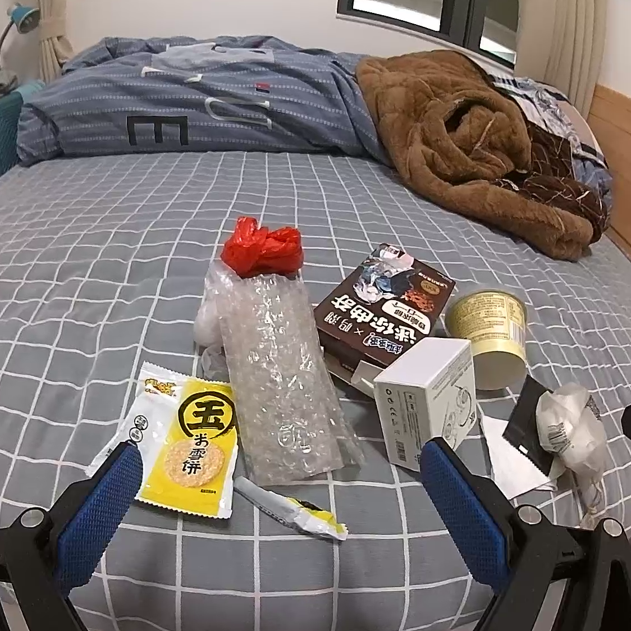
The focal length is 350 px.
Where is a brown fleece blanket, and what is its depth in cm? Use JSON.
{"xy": [452, 137], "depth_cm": 59.8}
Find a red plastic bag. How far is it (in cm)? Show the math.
Pixel: (255, 251)
Edge pixels: (226, 242), (303, 261)
Apparent size = sqrt((303 - 226)^2 + (261 - 242)^2) = 79 px
Physical size ≈ 8.0 cm
Depth = focal length * physical size / apparent size = 350 * 8.0 / 79 = 35.4 cm
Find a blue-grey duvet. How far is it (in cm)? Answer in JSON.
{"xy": [168, 94], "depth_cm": 61.0}
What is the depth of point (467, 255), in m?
0.464
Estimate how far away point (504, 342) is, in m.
0.240
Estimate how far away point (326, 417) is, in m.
0.217
